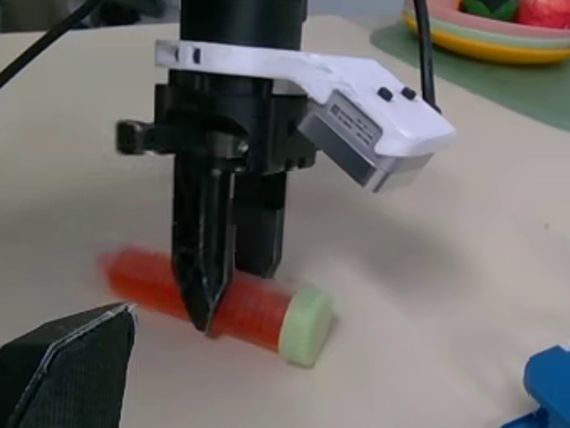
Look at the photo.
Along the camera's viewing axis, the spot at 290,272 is 34 cm out.
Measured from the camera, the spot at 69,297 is 30 cm away.
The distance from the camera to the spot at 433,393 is 27 cm.
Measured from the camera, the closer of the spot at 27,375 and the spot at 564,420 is the spot at 27,375.
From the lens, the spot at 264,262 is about 31 cm away.
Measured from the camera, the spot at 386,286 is 34 cm away.
